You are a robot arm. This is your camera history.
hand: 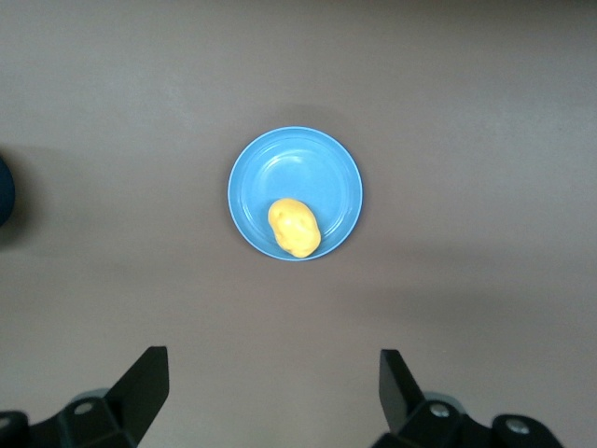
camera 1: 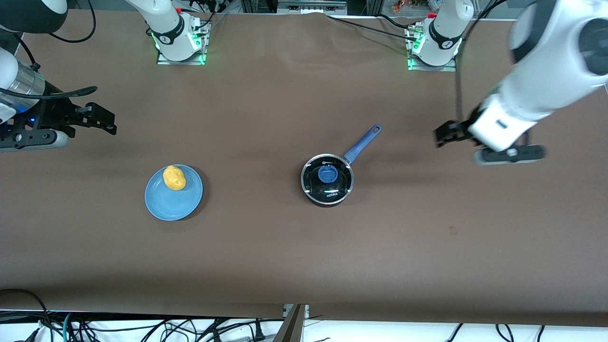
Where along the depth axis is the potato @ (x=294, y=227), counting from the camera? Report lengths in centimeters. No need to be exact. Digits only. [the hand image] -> 52
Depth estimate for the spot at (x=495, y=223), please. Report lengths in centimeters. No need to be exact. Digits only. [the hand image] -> 56
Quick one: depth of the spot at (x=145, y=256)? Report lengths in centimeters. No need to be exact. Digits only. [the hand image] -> 58
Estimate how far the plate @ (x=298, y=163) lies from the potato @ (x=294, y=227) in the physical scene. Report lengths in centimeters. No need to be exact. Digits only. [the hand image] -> 10
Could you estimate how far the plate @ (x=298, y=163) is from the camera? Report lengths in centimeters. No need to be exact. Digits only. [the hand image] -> 55
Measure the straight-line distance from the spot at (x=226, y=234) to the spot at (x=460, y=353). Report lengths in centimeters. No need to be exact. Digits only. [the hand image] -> 43
